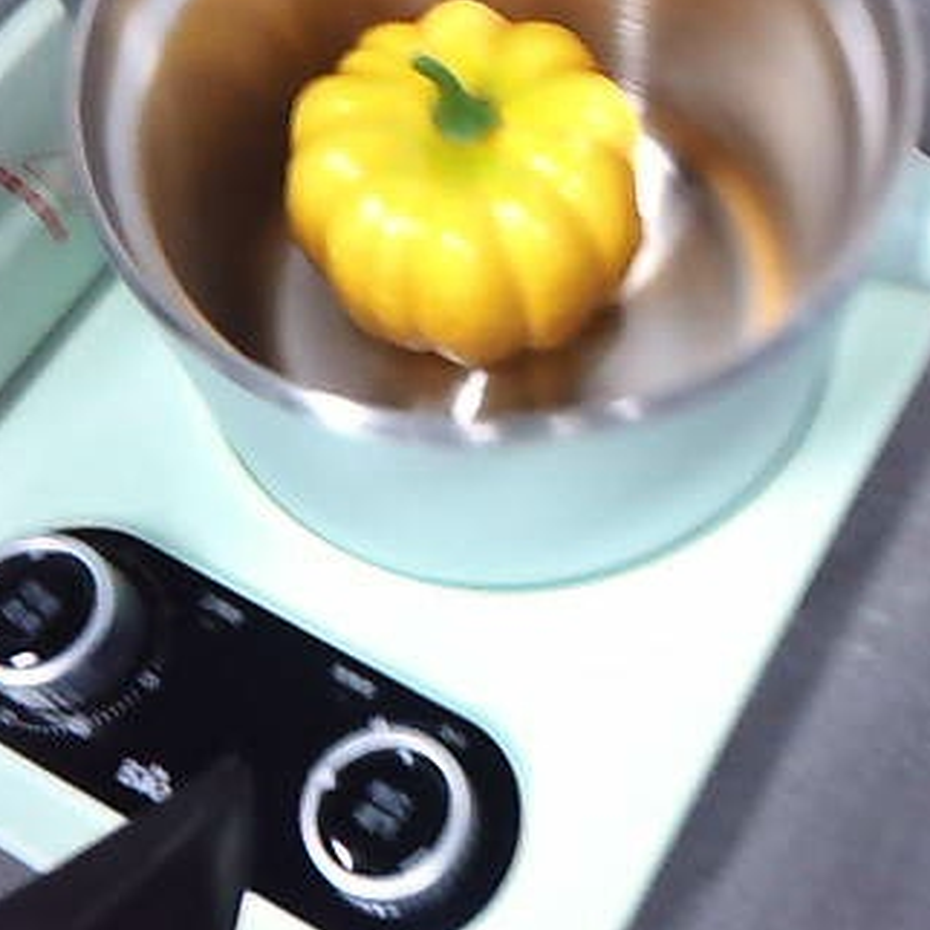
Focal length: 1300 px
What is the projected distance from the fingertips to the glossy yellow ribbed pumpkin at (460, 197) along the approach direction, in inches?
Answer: 7 in
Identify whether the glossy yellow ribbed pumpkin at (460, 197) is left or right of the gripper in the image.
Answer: left
